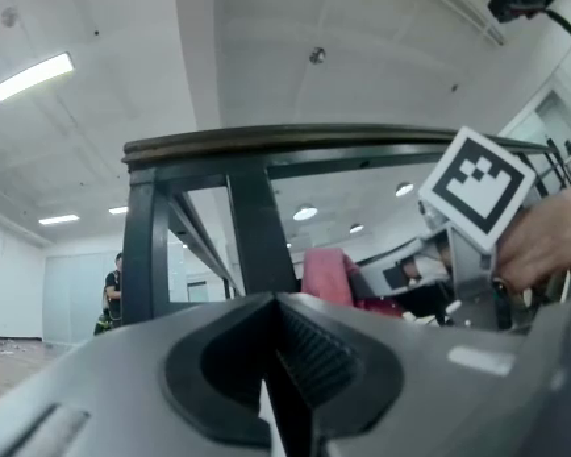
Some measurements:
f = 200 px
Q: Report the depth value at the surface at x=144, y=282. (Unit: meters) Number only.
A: 0.191
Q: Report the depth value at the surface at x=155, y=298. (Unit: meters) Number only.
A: 0.197
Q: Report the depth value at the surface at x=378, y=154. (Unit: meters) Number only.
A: 0.333
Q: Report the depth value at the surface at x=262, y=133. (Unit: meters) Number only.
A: 0.278
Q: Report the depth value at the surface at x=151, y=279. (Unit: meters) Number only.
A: 0.197
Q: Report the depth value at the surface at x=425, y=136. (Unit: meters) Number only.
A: 0.384
